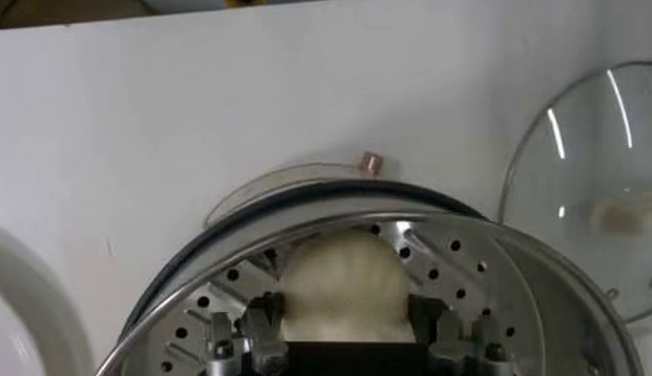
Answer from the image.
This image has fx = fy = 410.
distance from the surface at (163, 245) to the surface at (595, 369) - 33.6 cm.
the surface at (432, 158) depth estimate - 39.4 cm.
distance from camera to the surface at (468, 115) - 39.5 cm.
